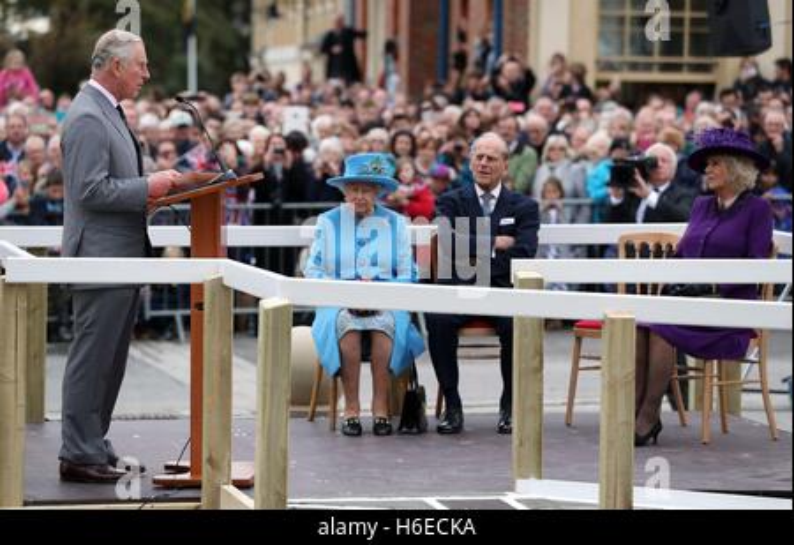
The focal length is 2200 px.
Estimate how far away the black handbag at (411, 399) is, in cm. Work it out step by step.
Endpoints: (414, 363), (402, 434)
Actual size ≈ 37.9 cm
Size in the image = √((414 - 402)² + (434 - 363)²) = 72 px
Distance = focal length · actual size / size in the image = 2200 · 37.9 / 72 = 1158.1 cm
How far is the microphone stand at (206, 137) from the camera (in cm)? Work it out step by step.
Endpoints: (181, 96), (223, 179)
Actual size ≈ 39.6 cm
Size in the image = √((223 - 181)² + (179 - 96)²) = 93 px
Distance = focal length · actual size / size in the image = 2200 · 39.6 / 93 = 936.8 cm
